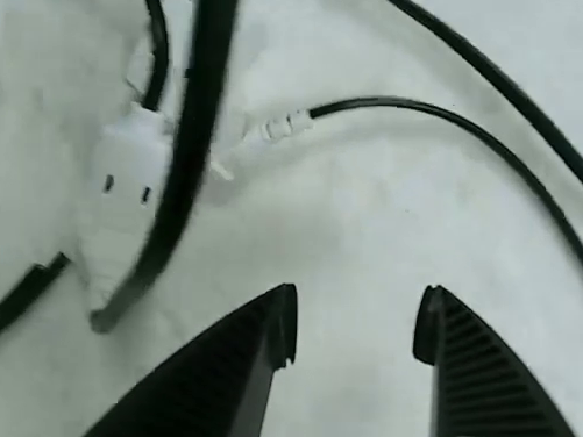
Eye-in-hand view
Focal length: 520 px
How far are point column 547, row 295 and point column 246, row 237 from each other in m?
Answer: 0.11m
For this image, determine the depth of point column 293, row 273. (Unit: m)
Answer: 0.19m
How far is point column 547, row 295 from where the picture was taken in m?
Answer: 0.17m
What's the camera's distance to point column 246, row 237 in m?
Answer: 0.20m
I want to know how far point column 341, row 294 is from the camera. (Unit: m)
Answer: 0.19m
